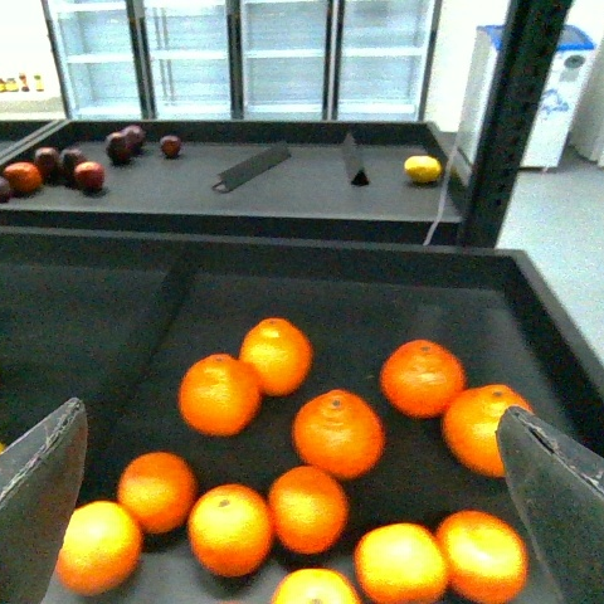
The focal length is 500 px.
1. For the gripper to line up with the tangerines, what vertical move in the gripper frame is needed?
Down 30.1 cm
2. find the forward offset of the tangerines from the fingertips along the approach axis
~31.1 cm
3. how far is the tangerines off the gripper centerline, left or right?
Right 8.5 cm
